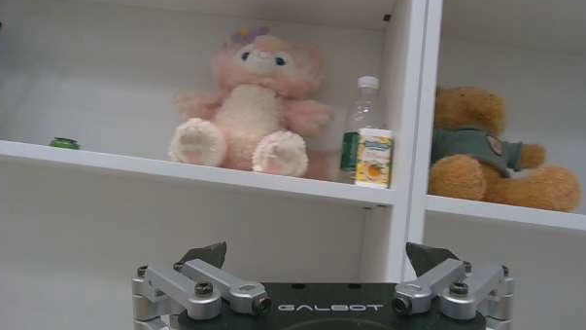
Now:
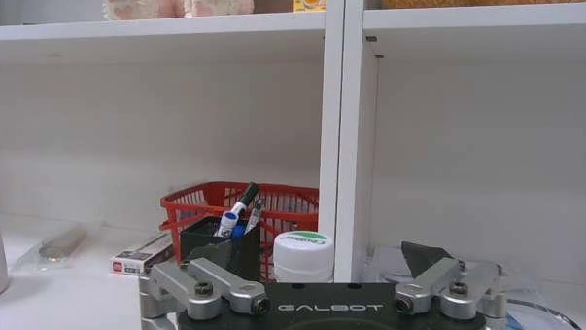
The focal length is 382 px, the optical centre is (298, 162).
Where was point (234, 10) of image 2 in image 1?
[302, 169]
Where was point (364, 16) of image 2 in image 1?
[427, 199]
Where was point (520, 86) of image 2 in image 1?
[499, 246]
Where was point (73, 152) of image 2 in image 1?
[43, 265]
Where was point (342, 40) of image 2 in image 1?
[407, 216]
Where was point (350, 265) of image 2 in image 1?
out of view
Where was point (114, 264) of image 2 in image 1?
out of view
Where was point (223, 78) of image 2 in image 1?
[237, 207]
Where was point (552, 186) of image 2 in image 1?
out of view
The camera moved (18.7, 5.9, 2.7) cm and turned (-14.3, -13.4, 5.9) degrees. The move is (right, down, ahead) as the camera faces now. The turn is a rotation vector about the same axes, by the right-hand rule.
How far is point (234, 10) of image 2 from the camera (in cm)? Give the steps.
Match in image 1: (302, 169)
Lens distortion: small
With the camera's turn undone = (302, 169) rotated by (14.3, 13.4, -5.9) degrees = (391, 65)
Shift in x = 391 - 234 = 157 px
Pixels from centre = 391 - 298 = 93 px
Depth = (focal length · move right - pixels from centre · move ahead) / shift = (382 · 18.7 - 93 · 2.7) / 157 = (7143.4 - 251.1) / 157 = 6892.3 / 157 = 43.9 cm
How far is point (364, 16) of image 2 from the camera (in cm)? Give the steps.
Match in image 1: (427, 199)
Lens distortion: small
With the camera's turn undone = (427, 199) rotated by (14.3, 13.4, -5.9) degrees = (538, 81)
Shift in x = 538 - 364 = 174 px
Pixels from centre = 538 - 298 = 240 px
Depth = (focal length · move right - pixels from centre · move ahead) / shift = (382 · 18.7 - 240 · 2.7) / 174 = (7143.4 - 648) / 174 = 6495.4 / 174 = 37.3 cm
